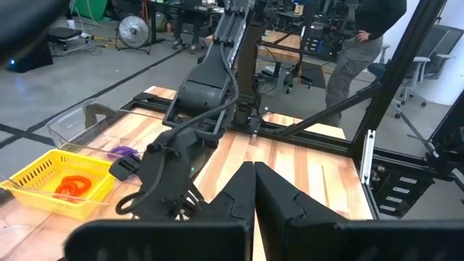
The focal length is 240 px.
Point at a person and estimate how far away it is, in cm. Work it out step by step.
Position in the image: (359, 43)
Endpoints: (345, 40), (375, 59)
Size in the image = sqrt((375 - 345)**2 + (59 - 40)**2) = 36 px
Physical size ~ 28.2 cm
Distance from the camera = focal length * physical size / size in the image = 240 * 28.2 / 36 = 188.0 cm
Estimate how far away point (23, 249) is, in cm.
36.8
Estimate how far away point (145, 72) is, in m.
3.425
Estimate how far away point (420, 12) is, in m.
0.508
